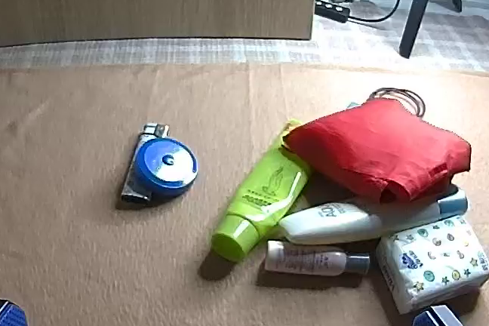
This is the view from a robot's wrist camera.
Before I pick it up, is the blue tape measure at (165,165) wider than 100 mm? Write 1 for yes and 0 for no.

0

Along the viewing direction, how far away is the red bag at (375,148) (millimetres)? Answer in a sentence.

Seen from the camera, the red bag at (375,148) lies at a depth of 325 mm.

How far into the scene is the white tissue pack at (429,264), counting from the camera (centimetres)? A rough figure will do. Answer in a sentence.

The depth of the white tissue pack at (429,264) is 28 cm.

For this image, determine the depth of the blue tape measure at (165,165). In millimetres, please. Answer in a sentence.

The distance from the camera to the blue tape measure at (165,165) is 354 mm.

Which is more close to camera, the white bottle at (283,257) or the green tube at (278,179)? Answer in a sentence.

Of the two, the white bottle at (283,257) and the green tube at (278,179), the one nearest the camera is the white bottle.

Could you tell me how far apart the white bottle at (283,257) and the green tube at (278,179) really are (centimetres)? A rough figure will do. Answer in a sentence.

The vector from the white bottle at (283,257) to the green tube at (278,179) has a length of 7 cm.

